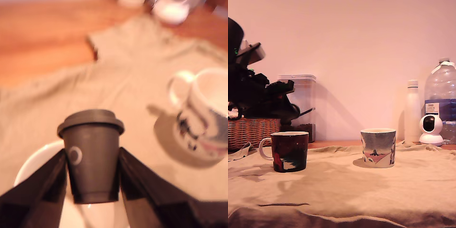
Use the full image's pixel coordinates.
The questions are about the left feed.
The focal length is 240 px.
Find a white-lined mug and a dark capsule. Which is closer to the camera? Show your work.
White-lined mug: at (209, 116), depth ≈ 24.4 cm
Dark capsule: at (91, 156), depth ≈ 11.1 cm
Depths: 11.1 < 24.4
Closer: dark capsule
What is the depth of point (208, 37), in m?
0.54
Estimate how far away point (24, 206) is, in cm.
6.9
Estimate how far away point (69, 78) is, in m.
0.35
